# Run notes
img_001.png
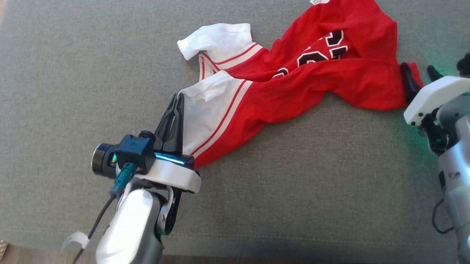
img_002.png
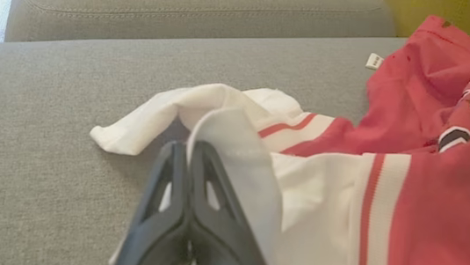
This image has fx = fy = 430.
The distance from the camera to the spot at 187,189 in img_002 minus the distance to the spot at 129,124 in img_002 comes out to -14 cm.
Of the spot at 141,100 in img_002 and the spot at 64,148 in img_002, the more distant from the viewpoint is the spot at 141,100 in img_002.
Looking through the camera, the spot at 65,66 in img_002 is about 31 cm away.
